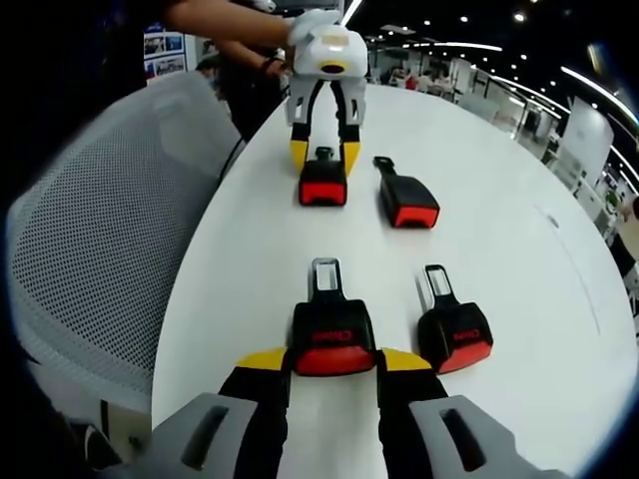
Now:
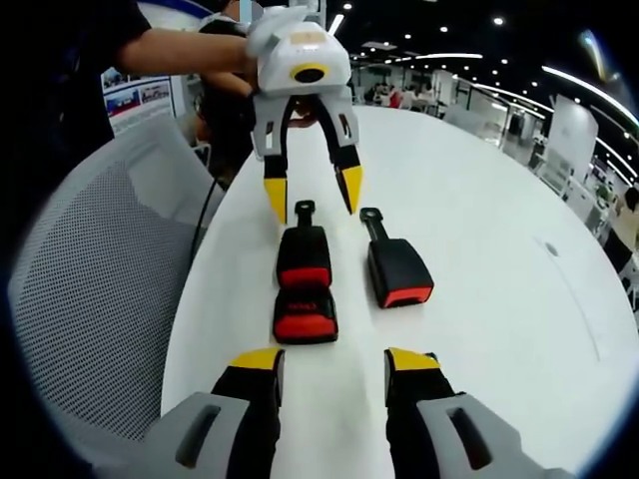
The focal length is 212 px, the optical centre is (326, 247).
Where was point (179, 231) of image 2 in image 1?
[203, 167]
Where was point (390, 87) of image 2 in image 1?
[407, 71]
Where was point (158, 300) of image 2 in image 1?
[178, 222]
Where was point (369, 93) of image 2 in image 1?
[385, 75]
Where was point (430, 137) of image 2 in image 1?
[443, 115]
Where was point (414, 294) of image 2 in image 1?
[422, 215]
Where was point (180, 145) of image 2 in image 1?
[209, 96]
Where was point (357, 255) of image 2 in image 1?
[371, 188]
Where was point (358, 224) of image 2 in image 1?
[371, 168]
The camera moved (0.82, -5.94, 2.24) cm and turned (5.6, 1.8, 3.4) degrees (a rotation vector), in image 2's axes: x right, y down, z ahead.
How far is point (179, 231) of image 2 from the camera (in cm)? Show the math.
In image 1: (203, 167)
Lens distortion: too large to triangulate
Estimated depth ~ 24.5 cm
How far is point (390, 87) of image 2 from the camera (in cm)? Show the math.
In image 1: (407, 71)
Lens distortion: too large to triangulate
Estimated depth ~ 453.7 cm
